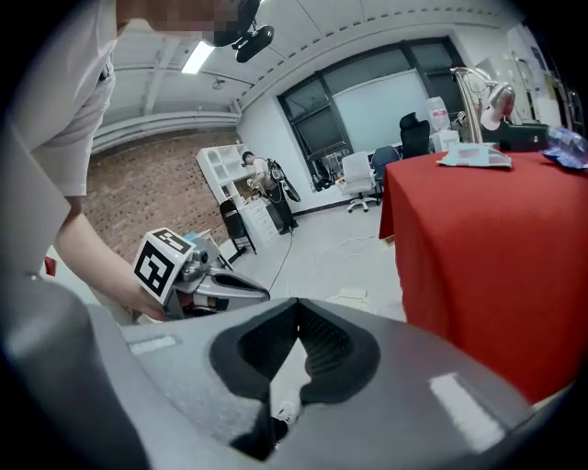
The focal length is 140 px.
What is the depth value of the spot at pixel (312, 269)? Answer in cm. 132.4
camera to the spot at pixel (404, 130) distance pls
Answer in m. 1.229
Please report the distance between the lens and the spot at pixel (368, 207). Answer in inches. 79.7
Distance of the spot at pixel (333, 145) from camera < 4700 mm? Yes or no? yes
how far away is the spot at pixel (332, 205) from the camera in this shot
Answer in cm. 268.9
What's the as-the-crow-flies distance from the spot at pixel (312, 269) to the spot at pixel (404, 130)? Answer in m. 1.996
